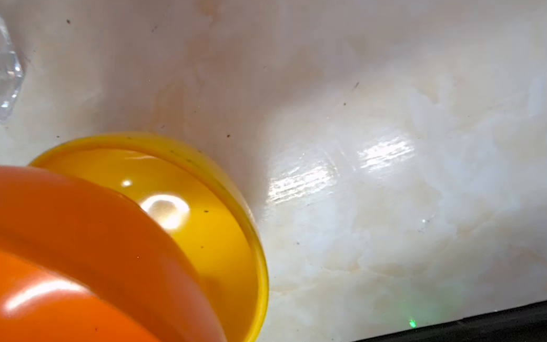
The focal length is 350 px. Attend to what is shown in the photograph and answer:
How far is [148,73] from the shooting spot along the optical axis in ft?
0.54

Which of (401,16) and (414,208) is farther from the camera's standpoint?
(414,208)

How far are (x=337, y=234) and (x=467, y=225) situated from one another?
62 mm

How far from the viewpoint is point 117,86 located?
6.52 inches

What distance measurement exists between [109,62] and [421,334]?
21.7 cm

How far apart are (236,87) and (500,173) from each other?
0.13 metres

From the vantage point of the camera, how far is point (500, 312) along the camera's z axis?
0.685 ft

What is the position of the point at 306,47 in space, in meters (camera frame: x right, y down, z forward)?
(0.014, -0.051, 0.160)

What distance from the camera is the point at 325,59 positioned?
0.16 m

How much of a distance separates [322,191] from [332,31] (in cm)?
7.1

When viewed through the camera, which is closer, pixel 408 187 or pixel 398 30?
pixel 398 30

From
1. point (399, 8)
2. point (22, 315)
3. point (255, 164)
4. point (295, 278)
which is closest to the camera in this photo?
point (22, 315)

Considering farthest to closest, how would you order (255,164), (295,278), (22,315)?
(295,278) → (255,164) → (22,315)

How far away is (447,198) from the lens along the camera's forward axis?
0.605 ft

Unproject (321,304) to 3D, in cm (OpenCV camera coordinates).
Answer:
(2.6, 7.2, 20.9)

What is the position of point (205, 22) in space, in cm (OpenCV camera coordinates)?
(-3.1, -6.2, 15.6)

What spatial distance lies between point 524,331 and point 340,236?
0.11 metres

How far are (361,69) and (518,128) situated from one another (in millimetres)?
74

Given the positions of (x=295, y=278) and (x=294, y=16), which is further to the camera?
(x=295, y=278)

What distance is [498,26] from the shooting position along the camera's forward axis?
157mm

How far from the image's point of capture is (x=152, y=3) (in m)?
0.15

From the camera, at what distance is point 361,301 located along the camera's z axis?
0.680 feet

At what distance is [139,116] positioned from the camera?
0.17 meters
